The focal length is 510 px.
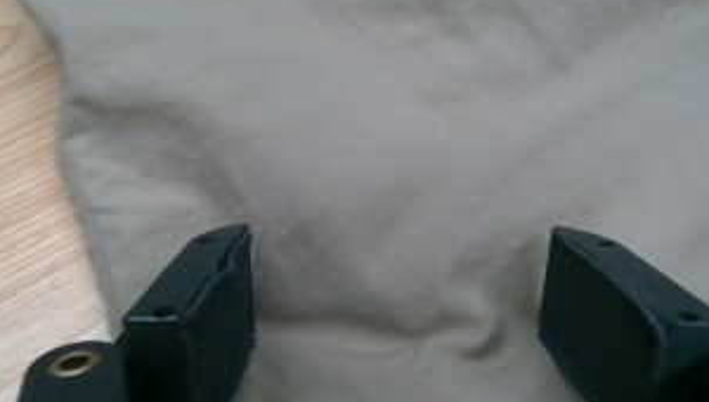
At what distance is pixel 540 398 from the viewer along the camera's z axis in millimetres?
84

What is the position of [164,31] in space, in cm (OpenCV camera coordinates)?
(-4.9, -4.3, 13.3)

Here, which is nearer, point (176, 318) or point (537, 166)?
point (176, 318)

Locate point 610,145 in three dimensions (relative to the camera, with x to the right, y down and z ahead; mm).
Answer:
(56, -12, 114)

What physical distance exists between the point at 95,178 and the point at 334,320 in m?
0.059

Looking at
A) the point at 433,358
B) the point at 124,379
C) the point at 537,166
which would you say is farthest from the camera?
the point at 537,166

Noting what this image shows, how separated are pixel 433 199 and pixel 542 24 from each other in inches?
2.70

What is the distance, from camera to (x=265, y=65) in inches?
4.94

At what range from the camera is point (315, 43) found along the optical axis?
13.3 cm

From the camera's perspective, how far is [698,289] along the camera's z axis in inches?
3.71

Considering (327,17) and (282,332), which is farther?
(327,17)

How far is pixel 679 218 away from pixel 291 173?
0.077 meters

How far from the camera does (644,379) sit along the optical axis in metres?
0.067

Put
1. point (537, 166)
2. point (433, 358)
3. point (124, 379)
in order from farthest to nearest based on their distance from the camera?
point (537, 166) > point (433, 358) > point (124, 379)

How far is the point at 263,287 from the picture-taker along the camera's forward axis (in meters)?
0.093

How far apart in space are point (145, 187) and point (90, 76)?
0.119 feet

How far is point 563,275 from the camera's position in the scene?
0.086 m

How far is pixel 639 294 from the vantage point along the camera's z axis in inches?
2.79

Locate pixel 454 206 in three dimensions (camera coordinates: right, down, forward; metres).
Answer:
(0.020, 0.001, 0.101)

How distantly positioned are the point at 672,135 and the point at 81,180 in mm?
130

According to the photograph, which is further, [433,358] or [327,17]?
[327,17]

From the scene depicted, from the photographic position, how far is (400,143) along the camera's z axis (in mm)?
110

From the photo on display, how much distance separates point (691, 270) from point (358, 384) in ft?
0.217
